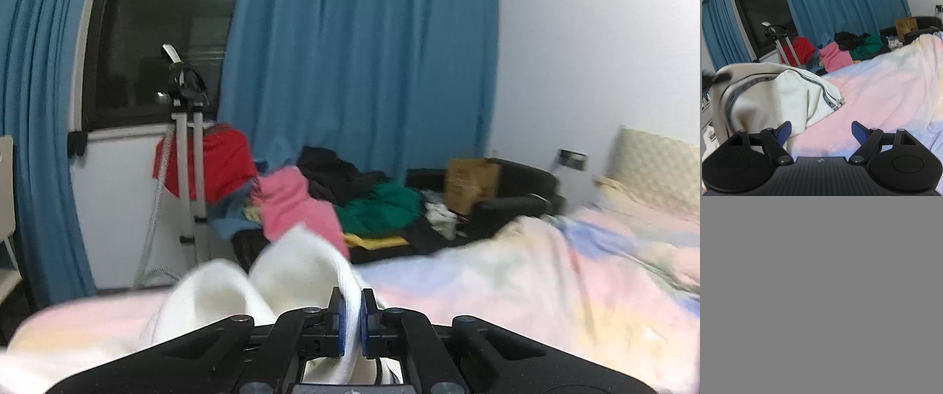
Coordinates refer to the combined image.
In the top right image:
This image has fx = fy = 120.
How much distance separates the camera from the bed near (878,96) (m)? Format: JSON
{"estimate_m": 0.329}
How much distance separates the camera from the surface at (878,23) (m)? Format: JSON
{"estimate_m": 1.307}
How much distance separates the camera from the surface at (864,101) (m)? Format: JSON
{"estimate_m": 0.339}
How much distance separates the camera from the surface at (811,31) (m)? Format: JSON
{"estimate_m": 1.418}
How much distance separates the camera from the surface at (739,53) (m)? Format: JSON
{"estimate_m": 1.501}
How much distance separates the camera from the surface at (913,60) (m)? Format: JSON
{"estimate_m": 0.382}
